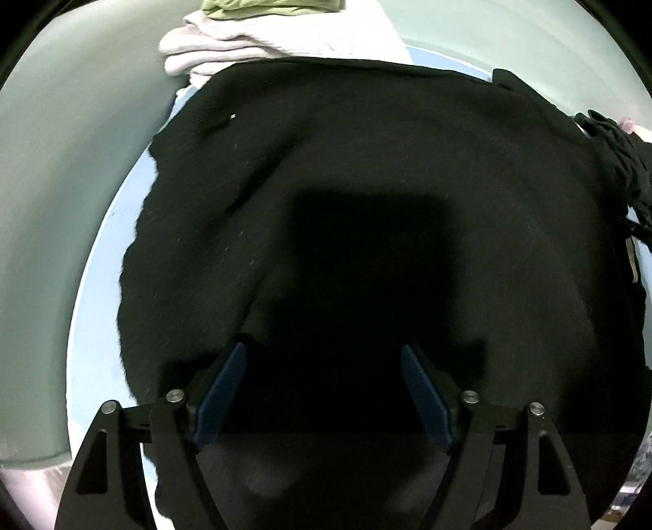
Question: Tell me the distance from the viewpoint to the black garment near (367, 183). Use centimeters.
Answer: 13.9

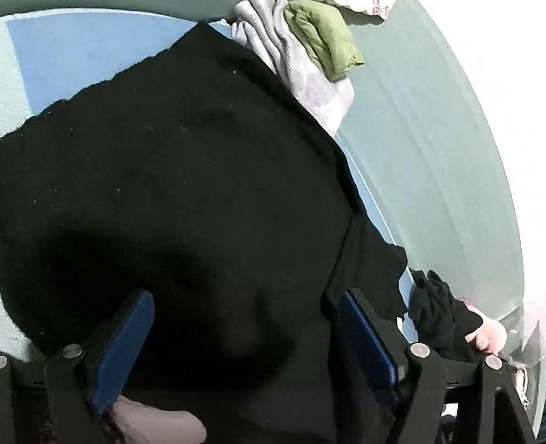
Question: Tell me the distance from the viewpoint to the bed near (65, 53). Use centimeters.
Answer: 12.3

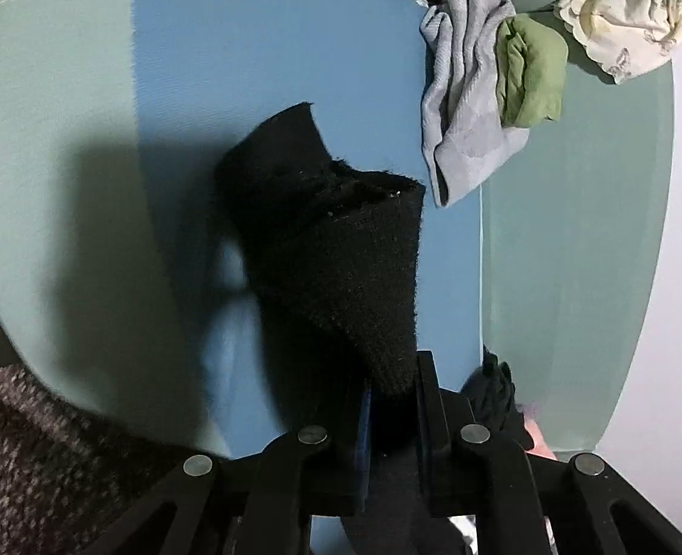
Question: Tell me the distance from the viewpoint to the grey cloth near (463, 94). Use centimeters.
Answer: 35.6

